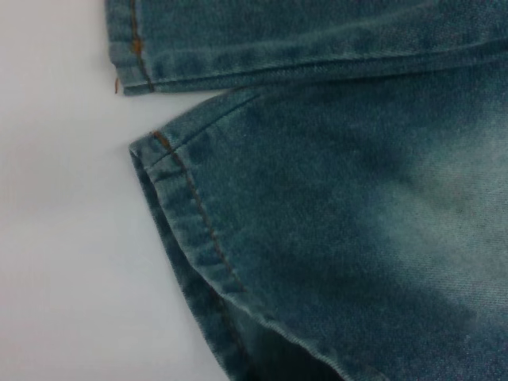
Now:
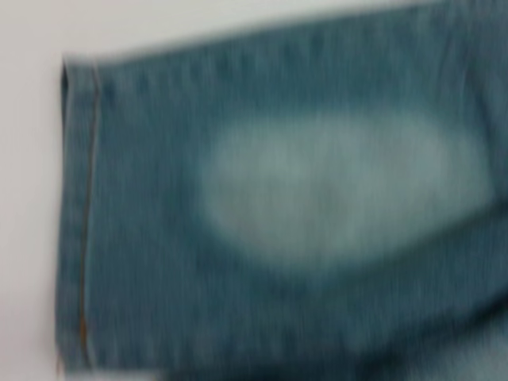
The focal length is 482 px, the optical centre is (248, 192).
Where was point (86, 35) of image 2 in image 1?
out of view
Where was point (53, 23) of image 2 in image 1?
out of view
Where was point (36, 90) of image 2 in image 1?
out of view
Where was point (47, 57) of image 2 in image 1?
out of view
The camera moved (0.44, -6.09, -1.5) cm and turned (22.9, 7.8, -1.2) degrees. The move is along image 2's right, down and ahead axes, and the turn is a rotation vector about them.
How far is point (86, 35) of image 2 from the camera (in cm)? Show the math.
In image 1: out of view, so can't triangulate
Depth ≈ 35.5 cm
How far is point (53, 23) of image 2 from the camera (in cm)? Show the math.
In image 1: out of view, so can't triangulate
Depth ≈ 35.7 cm
